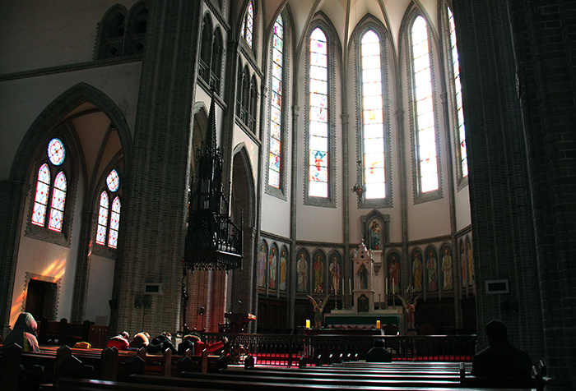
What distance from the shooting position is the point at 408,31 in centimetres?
2592

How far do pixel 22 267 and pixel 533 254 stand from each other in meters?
15.5

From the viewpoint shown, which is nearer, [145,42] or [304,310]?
[145,42]

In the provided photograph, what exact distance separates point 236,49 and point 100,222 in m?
9.25

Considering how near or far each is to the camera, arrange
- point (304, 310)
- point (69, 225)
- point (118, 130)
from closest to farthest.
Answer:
point (118, 130) → point (69, 225) → point (304, 310)

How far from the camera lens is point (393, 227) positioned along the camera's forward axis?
24.3m

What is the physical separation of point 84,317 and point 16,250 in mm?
4894

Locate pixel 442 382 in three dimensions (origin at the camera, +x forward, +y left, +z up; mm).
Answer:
(4266, -1306, -1584)

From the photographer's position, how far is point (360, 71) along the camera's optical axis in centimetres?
2698

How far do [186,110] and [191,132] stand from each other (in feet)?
2.16

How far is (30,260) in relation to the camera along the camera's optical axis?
682 inches

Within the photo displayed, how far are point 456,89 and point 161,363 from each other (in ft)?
64.2

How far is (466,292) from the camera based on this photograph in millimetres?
20094

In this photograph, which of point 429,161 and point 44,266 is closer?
point 44,266

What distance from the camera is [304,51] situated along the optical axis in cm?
2683

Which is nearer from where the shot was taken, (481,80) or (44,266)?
(481,80)

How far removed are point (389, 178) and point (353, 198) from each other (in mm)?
2032

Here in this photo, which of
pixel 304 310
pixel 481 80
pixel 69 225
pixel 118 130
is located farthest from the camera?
pixel 304 310

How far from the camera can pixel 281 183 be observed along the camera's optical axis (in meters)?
24.1

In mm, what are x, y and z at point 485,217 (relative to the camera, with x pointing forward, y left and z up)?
(12016, -4699, -520)

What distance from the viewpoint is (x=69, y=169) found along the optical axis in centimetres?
1992

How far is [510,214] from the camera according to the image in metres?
11.5

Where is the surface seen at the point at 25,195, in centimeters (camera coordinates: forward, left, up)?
(1633, 849, -1)
